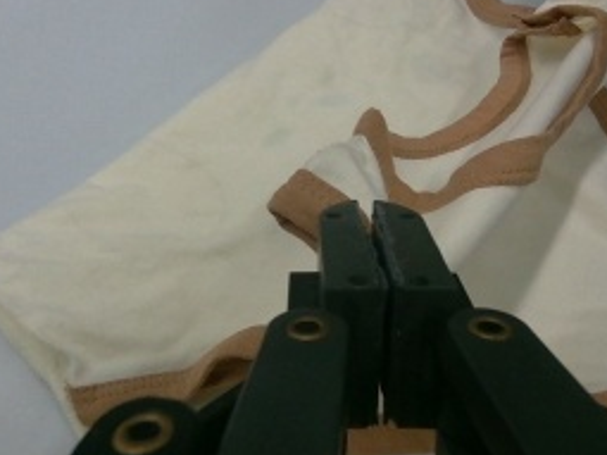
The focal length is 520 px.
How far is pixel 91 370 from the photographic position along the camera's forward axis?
167mm

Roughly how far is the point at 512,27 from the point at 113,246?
8.88 inches

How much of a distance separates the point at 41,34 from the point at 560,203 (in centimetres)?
26.6

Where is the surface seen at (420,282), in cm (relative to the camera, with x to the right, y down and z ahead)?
(1.8, 0.8, 8.0)

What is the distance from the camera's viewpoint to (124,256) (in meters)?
0.191

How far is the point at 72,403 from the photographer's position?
159 millimetres

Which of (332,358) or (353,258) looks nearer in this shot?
(332,358)

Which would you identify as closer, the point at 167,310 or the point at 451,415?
the point at 451,415

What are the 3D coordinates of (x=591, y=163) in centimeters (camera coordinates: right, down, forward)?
(12.6, -2.8, 21.9)

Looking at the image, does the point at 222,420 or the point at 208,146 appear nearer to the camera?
the point at 222,420

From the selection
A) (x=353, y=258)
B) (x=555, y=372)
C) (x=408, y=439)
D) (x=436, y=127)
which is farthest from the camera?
(x=436, y=127)

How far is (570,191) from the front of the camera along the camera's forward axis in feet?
0.688

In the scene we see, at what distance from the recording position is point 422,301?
0.253 feet

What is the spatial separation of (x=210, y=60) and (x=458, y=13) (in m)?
0.141

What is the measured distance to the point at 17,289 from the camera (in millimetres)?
183

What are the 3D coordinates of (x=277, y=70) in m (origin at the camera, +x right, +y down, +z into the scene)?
(-0.013, -0.078, 0.254)

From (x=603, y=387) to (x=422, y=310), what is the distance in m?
0.118

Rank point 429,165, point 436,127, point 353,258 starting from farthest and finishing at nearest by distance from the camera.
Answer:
point 436,127 > point 429,165 > point 353,258

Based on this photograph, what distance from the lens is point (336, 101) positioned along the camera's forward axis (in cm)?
24.1

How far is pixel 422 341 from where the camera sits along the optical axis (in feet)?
0.254

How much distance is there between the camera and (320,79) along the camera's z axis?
251mm

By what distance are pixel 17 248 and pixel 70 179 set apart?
3.5cm

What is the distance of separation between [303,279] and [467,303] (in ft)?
0.098
